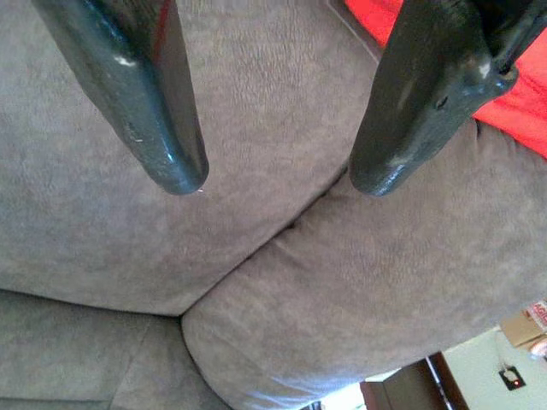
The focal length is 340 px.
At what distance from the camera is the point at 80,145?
298 mm

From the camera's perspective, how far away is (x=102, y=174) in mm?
322

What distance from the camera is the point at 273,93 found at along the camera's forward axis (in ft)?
0.993

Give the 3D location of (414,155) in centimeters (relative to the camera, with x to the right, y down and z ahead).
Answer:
(3.0, -1.0, 7.4)

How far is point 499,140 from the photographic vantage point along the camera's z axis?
301 mm

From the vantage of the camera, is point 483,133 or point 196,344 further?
point 196,344

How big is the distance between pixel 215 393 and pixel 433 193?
0.479 metres

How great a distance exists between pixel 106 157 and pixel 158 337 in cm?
35.4

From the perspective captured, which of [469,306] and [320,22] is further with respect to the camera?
[469,306]

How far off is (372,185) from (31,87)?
11.15 inches

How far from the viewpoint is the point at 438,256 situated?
12.98 inches

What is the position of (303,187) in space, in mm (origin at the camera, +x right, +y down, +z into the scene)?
(31, -17, 385)

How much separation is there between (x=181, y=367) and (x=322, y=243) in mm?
342

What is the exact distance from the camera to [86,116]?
28.0 cm

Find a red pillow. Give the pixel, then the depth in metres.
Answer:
(523, 107), 0.266 metres

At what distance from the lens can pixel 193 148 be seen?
8.3cm

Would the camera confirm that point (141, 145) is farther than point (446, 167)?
No

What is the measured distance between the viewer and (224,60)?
276 mm

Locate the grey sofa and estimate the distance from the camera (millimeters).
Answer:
(255, 281), 461 millimeters
